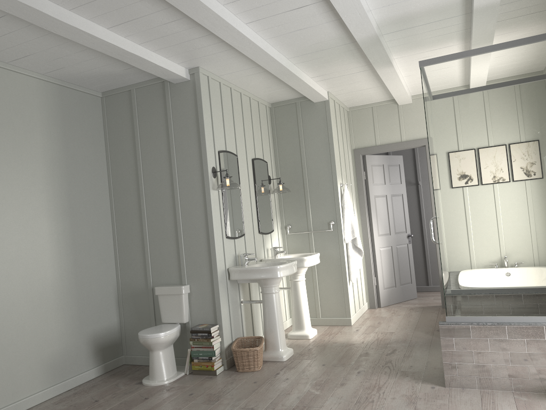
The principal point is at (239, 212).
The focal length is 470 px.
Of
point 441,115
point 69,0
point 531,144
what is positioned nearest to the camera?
point 69,0

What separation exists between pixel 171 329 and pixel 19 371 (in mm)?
1232

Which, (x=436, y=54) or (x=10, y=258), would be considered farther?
(x=436, y=54)

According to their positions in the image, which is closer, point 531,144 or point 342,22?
point 531,144

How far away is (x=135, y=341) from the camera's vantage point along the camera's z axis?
15.5 ft

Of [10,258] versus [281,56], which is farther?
[281,56]

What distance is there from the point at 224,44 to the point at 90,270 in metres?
2.41

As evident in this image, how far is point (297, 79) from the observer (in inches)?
185

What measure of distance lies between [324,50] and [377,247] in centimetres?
317

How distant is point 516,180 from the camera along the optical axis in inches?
126

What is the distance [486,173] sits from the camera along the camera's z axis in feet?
10.7

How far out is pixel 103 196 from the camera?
15.6 feet

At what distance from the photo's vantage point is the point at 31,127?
4027 mm

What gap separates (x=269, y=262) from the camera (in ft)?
15.7

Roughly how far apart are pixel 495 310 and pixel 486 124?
1291 mm

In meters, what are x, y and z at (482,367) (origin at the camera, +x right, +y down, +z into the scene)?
(1.68, 1.07, 3.26)

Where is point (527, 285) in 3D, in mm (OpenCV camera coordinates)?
(1935, 495, 3178)

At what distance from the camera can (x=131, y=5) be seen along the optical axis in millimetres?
3082

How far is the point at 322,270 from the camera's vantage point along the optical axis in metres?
5.69

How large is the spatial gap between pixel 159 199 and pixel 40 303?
1404 millimetres

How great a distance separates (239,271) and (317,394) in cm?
134

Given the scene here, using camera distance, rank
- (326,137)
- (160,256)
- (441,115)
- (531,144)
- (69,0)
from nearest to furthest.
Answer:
(69,0)
(531,144)
(441,115)
(160,256)
(326,137)

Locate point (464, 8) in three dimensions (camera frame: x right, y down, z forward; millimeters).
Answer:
(1723, -1561, 3618)
